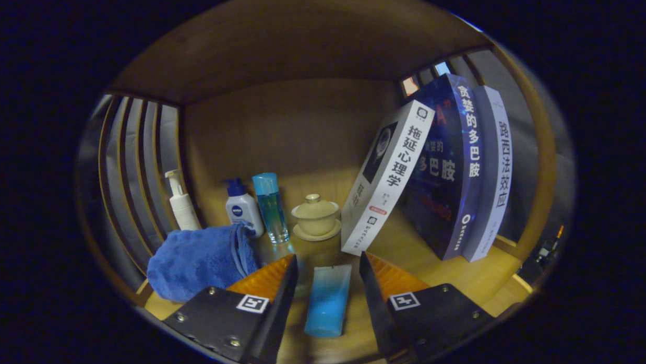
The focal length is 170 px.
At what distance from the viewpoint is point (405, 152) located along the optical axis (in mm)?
180

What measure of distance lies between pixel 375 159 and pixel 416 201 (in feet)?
0.377

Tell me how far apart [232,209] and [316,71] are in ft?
1.146

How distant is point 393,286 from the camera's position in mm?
77

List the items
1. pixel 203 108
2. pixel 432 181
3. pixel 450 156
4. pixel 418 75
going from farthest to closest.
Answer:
pixel 203 108, pixel 418 75, pixel 432 181, pixel 450 156

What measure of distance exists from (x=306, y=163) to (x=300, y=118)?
0.107 m

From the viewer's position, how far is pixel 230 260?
14.7cm

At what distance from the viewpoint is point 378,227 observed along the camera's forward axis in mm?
205

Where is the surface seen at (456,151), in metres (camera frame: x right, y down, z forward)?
(0.144, -0.041, 0.142)

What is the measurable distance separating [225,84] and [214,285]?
385 millimetres

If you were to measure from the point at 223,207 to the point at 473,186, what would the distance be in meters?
0.439

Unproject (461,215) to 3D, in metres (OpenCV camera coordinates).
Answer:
(0.158, 0.041, 0.145)

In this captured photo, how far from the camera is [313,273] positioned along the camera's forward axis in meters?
0.180

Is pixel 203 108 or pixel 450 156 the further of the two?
pixel 203 108

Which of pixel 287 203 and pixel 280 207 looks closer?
pixel 280 207

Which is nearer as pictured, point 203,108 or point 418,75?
point 418,75

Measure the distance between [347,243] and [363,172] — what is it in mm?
149

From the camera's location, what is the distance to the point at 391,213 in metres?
0.356

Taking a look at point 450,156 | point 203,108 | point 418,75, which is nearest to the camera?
point 450,156

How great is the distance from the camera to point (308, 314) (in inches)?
4.26

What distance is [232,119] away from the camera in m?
0.305

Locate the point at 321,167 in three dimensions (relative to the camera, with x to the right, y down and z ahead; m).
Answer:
(-0.004, -0.035, 0.352)

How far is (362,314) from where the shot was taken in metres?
0.116
